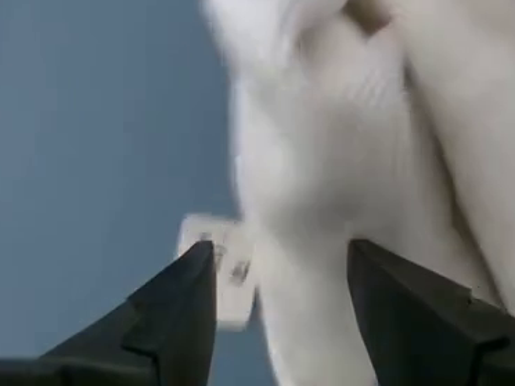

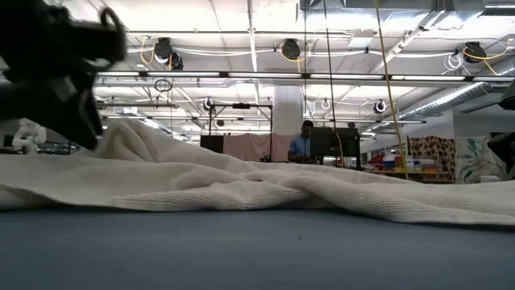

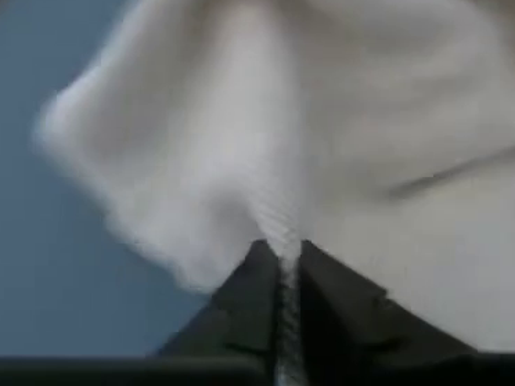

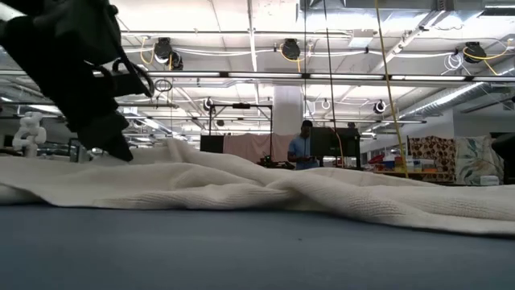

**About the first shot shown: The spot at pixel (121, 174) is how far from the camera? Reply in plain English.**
The spot at pixel (121, 174) appears at a camera distance of 0.256 metres.

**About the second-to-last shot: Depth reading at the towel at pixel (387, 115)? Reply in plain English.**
The z-distance from the camera to the towel at pixel (387, 115) is 0.148 metres.

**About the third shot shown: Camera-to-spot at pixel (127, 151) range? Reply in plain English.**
The estimated depth of the spot at pixel (127, 151) from the camera is 0.163 metres.

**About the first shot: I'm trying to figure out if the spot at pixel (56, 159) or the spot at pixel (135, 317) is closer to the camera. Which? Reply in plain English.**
Of the spot at pixel (56, 159) and the spot at pixel (135, 317), the camera is closer to the spot at pixel (135, 317).

